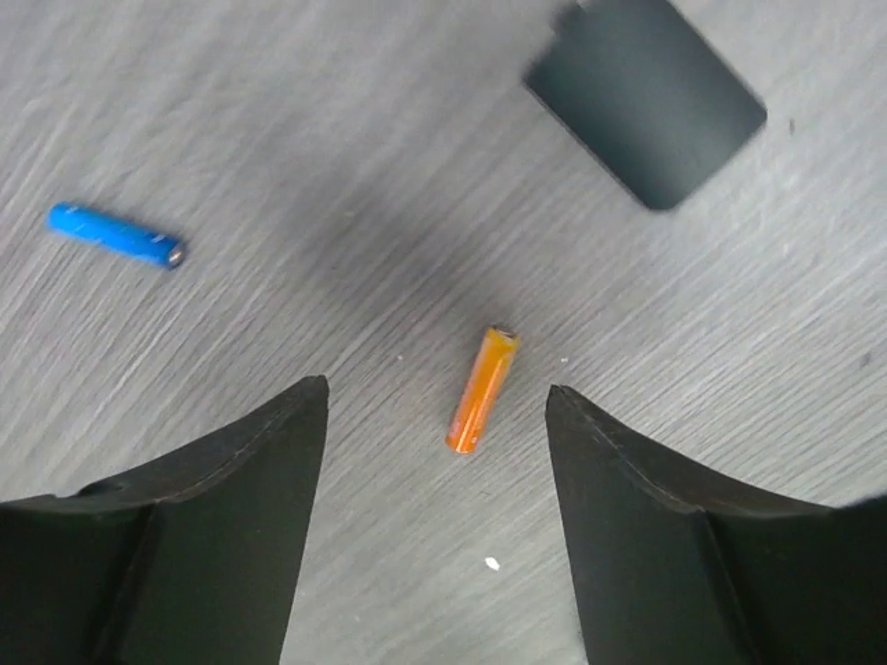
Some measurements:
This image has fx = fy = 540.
<question>Robot self-check: advance 3 cm in gripper direction; still short of the blue battery near (x=72, y=220)? Return a boolean.</question>
<answer>true</answer>
<question>What side-to-side motion aligns the claw with the orange battery near (x=501, y=345)?</question>
<answer>1.9 cm to the right</answer>
<question>Operator question: is the blue battery near (x=72, y=220) to the gripper's left in this view? Return a boolean.</question>
<answer>true</answer>
